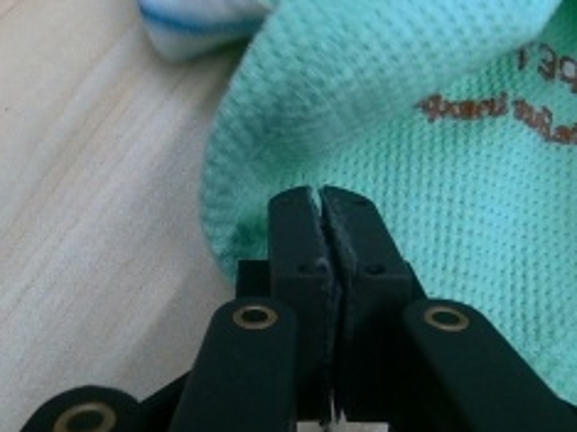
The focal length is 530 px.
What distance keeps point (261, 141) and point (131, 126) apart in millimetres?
45

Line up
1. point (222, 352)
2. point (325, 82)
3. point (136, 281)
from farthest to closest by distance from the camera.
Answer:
point (136, 281), point (325, 82), point (222, 352)

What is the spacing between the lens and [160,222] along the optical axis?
0.12 meters

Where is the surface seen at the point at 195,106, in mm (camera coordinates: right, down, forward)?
(-22, -26, 126)

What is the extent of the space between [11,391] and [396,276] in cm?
8.1

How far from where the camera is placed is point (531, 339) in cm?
9.7

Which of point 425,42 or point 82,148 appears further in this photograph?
point 82,148

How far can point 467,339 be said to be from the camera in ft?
0.22

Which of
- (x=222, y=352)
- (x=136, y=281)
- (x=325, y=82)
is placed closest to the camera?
(x=222, y=352)

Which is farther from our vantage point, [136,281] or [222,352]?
[136,281]

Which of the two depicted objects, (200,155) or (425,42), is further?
(200,155)

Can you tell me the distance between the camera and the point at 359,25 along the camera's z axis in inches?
3.38

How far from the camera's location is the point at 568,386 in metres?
0.10

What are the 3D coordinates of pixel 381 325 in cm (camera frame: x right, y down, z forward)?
(1.3, 1.5, 7.7)

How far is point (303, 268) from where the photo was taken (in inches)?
3.07

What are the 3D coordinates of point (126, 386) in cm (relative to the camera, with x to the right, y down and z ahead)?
(-3.3, 3.4, 10.7)

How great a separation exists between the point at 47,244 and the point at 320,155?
6.2cm

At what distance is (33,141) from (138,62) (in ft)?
0.10

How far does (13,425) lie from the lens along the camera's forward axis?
0.338ft

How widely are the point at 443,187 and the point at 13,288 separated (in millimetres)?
90

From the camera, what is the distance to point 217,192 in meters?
0.09

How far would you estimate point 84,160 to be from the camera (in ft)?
0.39
